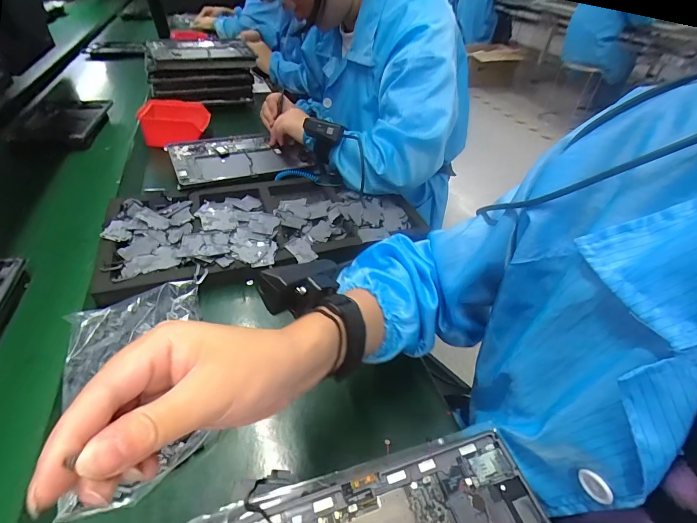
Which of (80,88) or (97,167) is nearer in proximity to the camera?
(97,167)

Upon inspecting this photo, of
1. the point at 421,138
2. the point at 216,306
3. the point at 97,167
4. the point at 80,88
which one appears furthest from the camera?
the point at 80,88

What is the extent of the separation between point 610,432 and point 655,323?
7.1cm

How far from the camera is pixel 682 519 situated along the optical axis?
0.574 ft

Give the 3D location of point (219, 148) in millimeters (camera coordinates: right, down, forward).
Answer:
(-263, -231, 699)

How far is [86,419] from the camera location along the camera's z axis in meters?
0.140

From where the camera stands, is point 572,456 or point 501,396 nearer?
point 572,456

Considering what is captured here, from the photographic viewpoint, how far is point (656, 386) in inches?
6.88

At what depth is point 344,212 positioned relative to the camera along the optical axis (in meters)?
0.572

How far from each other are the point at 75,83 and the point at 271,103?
1.102 meters

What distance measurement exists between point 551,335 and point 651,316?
0.072 m

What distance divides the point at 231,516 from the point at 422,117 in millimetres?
553

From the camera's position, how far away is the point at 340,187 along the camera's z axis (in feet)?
2.162

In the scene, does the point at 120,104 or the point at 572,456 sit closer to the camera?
the point at 572,456

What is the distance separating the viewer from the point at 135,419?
0.152m

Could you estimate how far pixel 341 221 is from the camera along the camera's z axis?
0.561 m

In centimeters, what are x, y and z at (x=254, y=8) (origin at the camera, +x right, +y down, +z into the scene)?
(-35.3, -95.1, 128.8)

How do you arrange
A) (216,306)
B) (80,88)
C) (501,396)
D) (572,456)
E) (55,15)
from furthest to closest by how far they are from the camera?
(55,15) → (80,88) → (216,306) → (501,396) → (572,456)

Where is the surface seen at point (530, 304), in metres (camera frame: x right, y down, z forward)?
(0.150, 0.035, 0.283)

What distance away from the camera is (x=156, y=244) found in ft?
1.607

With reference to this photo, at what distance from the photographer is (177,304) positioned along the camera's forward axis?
0.430 m

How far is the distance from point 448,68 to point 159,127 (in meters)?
0.598

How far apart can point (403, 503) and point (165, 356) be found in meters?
0.187
